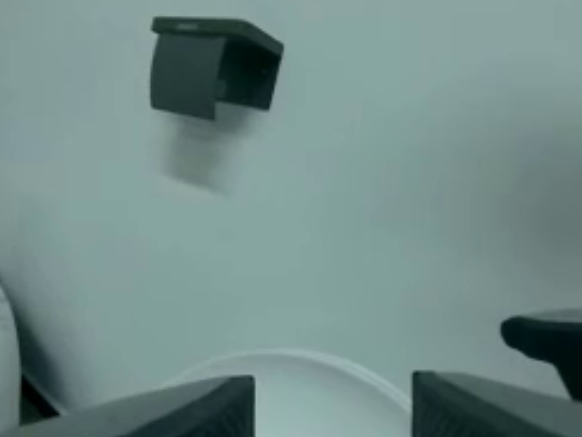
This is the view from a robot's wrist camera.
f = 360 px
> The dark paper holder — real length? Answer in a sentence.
The true length of the dark paper holder, not its pixel size, is 19.0 centimeters.
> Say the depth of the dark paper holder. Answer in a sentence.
Seen from the camera, the dark paper holder lies at a depth of 45.0 centimeters.
